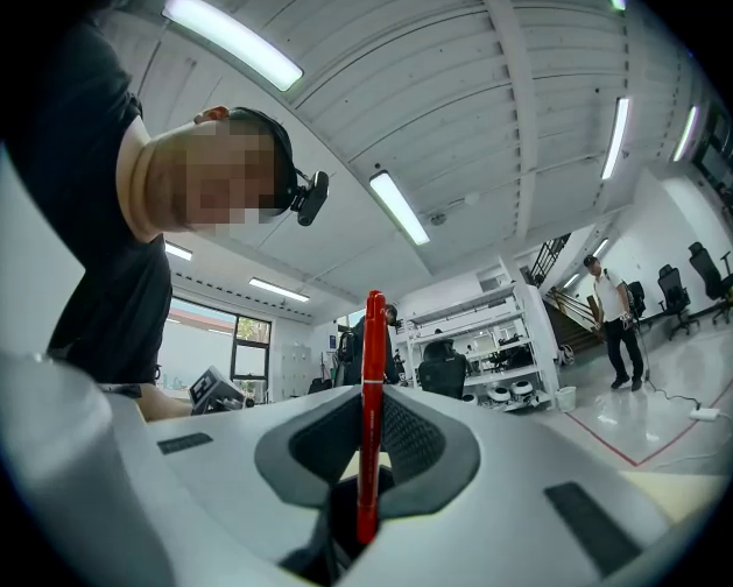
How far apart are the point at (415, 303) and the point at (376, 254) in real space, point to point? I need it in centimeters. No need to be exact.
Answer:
591 centimeters
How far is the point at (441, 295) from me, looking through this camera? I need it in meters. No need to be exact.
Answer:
8.03 meters
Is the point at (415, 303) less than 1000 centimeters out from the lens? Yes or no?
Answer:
yes
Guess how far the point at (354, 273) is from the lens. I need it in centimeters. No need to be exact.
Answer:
334 centimeters
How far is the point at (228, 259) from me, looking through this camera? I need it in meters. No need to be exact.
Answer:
2.52 meters
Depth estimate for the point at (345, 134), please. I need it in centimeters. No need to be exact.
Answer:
129 centimeters
